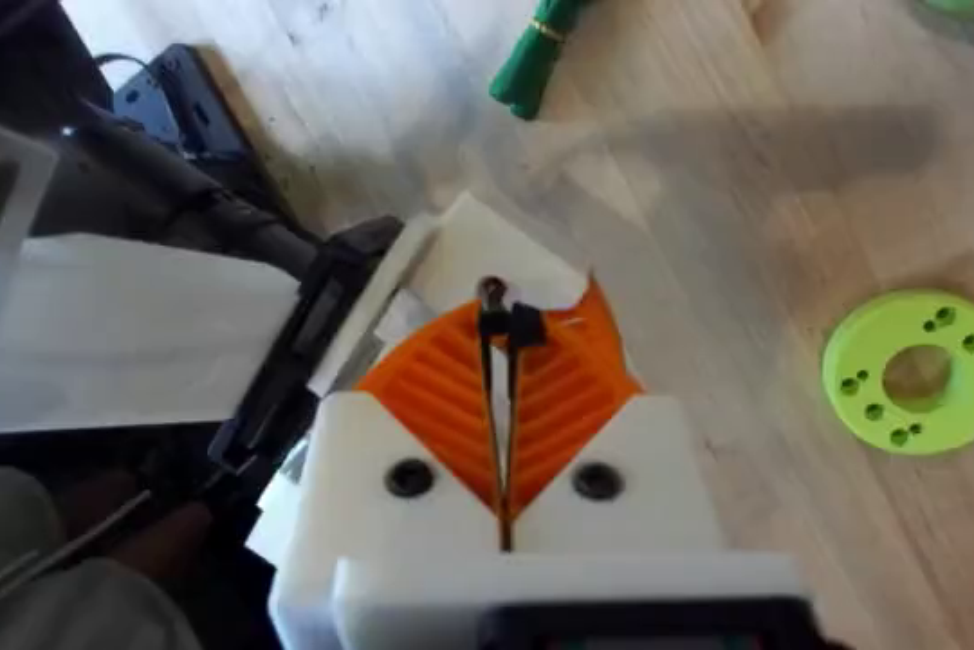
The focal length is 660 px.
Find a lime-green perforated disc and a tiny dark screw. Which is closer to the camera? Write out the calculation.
Lime-green perforated disc: at (908, 318), depth ≈ 34.2 cm
Tiny dark screw: at (412, 475), depth ≈ 13.0 cm
Compare the depths: 13.0 < 34.2
Closer: tiny dark screw
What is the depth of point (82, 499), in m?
1.173
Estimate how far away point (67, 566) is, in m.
1.033
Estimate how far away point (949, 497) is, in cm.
37.2
